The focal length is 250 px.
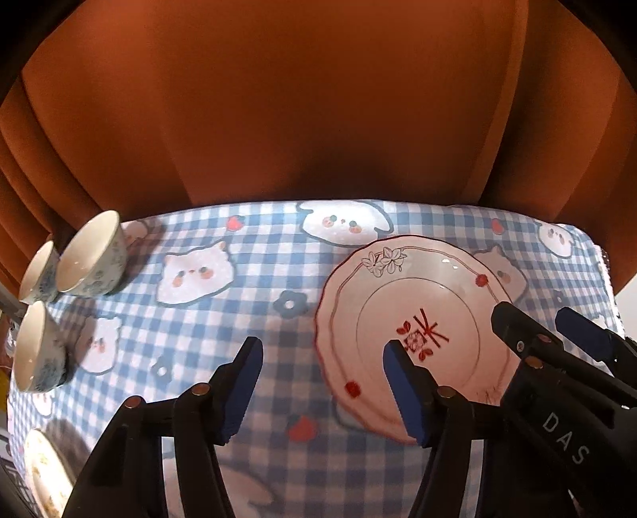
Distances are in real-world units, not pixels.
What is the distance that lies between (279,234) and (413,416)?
0.24 meters

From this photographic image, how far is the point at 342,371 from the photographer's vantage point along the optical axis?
158 mm

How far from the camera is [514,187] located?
0.24 metres

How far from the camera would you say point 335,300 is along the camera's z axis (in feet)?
0.61

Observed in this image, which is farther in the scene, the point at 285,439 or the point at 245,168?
the point at 245,168

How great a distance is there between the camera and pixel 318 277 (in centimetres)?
23.7

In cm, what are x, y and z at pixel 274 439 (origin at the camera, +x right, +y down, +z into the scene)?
(-3.6, 12.2, 15.6)

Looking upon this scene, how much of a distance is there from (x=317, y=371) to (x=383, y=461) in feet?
0.30

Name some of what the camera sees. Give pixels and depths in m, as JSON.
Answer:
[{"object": "blue-and-white checked tablecloth", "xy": [255, 287], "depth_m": 0.234}, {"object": "white plate", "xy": [418, 303], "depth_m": 0.206}, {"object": "rust-orange curtain", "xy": [319, 120], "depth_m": 0.209}]

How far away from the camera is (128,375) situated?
0.588ft

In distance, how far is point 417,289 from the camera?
0.695 feet

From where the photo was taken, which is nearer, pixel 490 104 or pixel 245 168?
pixel 490 104

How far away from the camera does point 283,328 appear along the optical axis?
0.686 ft

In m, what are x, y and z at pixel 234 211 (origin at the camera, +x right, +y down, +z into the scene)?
(-0.110, -0.085, 0.289)

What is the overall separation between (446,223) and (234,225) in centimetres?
25.6

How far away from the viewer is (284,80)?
170mm

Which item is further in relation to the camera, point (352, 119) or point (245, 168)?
point (245, 168)

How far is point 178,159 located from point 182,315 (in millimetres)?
187
